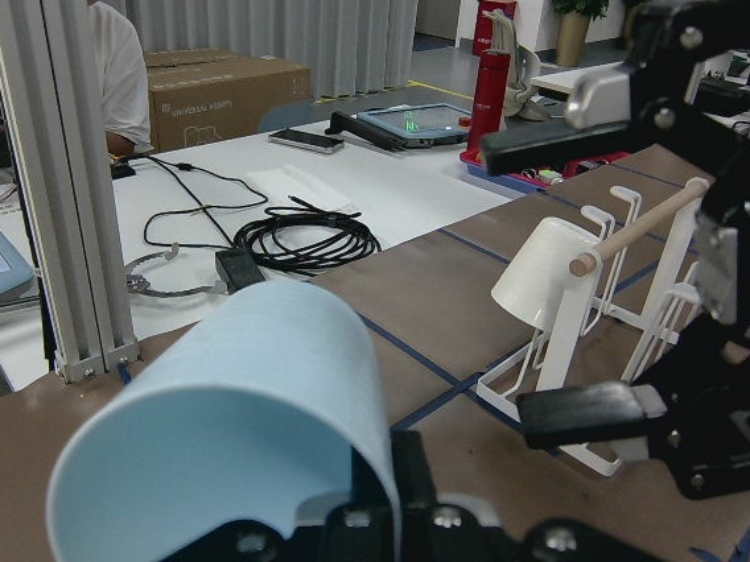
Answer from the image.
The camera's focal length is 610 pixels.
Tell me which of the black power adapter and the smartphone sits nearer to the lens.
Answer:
the black power adapter
